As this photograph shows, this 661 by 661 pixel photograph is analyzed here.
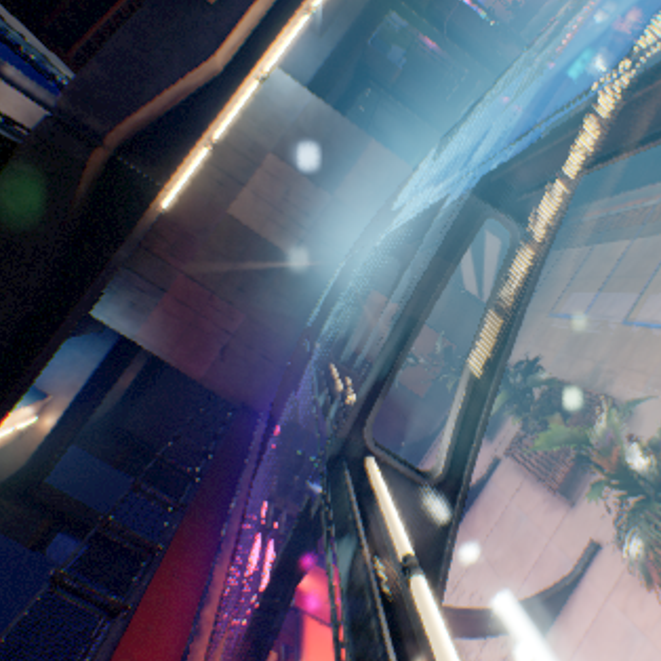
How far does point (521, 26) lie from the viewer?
32956mm

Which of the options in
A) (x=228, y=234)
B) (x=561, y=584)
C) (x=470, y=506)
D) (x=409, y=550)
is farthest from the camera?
(x=228, y=234)

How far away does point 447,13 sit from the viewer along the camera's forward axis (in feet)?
106

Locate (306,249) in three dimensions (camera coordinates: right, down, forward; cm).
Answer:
(-79, -341, 2841)

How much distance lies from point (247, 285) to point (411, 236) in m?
17.8

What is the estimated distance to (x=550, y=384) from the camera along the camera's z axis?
1493 cm

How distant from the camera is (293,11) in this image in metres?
19.2

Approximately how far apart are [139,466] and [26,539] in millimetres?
13923

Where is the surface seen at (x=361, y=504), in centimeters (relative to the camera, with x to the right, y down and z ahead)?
(27, 130, 521)

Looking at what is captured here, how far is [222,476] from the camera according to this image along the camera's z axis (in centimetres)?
1834

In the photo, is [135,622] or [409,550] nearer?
[409,550]

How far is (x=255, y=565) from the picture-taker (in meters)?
11.3

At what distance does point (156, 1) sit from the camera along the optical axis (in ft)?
58.1

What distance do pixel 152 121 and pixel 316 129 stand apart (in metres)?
10.3

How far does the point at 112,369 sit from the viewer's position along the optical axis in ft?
110

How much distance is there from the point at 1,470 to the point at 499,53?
2897 centimetres

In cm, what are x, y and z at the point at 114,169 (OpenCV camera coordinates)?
(-558, -440, 1937)

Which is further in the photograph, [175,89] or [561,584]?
[175,89]

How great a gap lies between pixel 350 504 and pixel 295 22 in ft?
60.0

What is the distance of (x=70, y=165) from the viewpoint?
17.9 metres

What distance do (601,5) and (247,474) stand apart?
15.7 meters

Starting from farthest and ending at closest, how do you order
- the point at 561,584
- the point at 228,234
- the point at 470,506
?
the point at 228,234 > the point at 470,506 > the point at 561,584

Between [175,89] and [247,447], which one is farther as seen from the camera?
[247,447]
